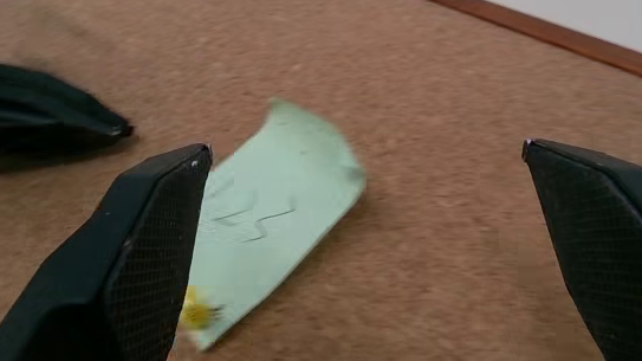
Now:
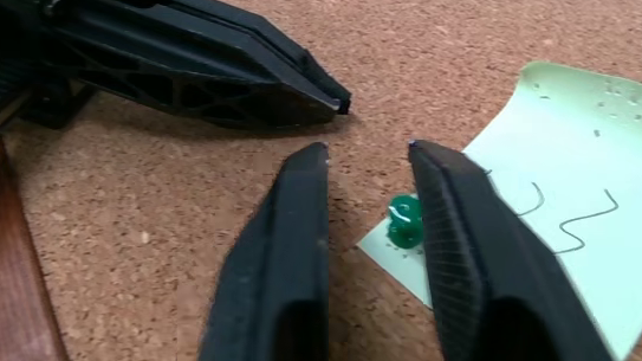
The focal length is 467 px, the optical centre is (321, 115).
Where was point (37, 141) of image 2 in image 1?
out of view
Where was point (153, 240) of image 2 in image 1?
out of view
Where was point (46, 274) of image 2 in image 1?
out of view
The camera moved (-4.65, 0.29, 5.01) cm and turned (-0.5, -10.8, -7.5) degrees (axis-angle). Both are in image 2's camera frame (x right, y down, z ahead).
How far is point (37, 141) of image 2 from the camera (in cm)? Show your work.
In image 1: out of view, so can't triangulate
Estimated depth ≈ 12.9 cm
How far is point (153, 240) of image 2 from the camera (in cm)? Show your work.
In image 1: out of view, so can't triangulate
Estimated depth ≈ 10.4 cm
